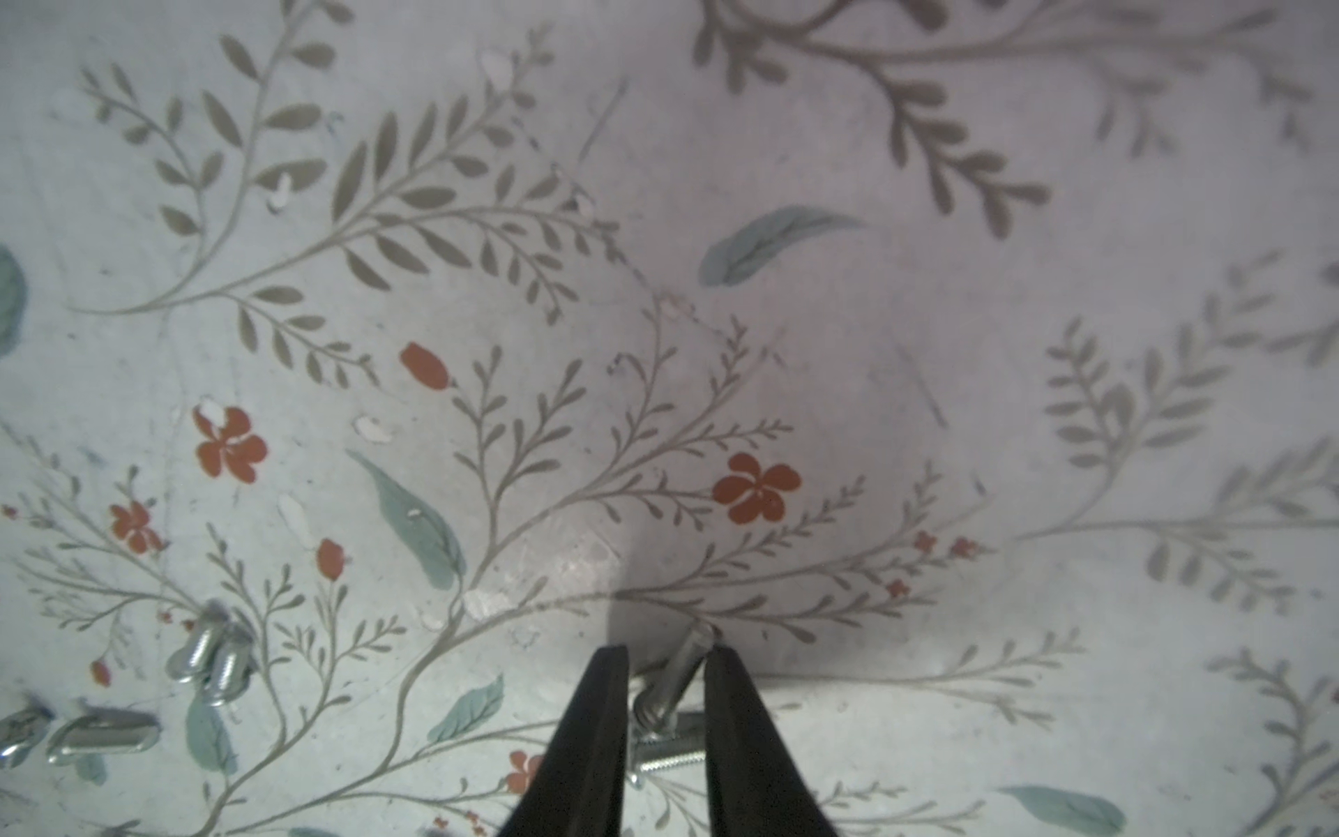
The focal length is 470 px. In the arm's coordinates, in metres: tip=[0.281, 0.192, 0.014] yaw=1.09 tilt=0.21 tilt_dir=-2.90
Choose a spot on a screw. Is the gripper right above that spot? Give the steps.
Screw: pixel (657, 702)
Where the gripper would land: (668, 664)
Error right in the image ≈ -0.002 m
Error up in the image ≈ -0.009 m
Image right, in the arm's axes = (cos(yaw), sin(yaw)) = (cos(1.09), sin(1.09)) = (0.462, 0.887)
Image up, in the arm's axes = (-sin(yaw), cos(yaw)) = (-0.887, 0.462)
Move = error right * image right + error up * image up = -0.002 * (0.462, 0.887) + (-0.009) * (-0.887, 0.462) = (0.007, -0.006) m
Goal = tip + move = (0.281, 0.192) + (0.007, -0.006) = (0.288, 0.186) m
Length of the move = sqrt(0.007^2 + (-0.006)^2) = 0.009 m
Lined up (within 0.02 m)? 0.009 < 0.02, so yes
